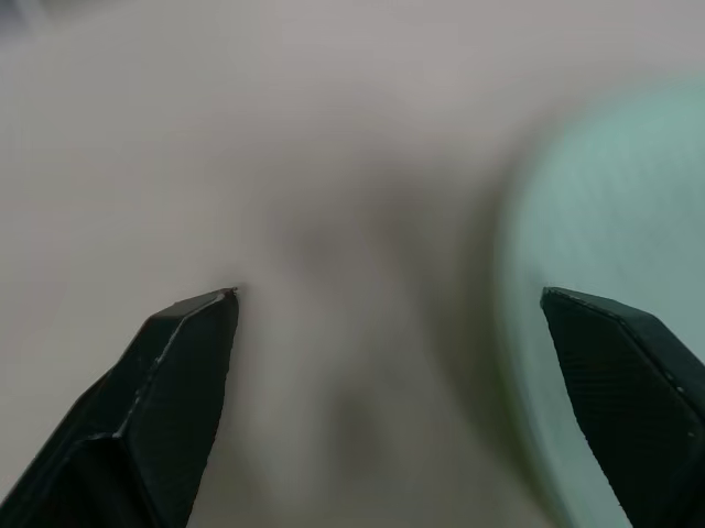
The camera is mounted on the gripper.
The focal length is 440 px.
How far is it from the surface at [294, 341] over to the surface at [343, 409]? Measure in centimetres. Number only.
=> 1.9
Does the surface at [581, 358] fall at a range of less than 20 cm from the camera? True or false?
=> true
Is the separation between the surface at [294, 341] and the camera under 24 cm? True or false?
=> true
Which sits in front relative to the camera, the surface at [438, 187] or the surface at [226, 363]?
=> surface at [226, 363]
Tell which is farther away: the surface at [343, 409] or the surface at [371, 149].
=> surface at [371, 149]
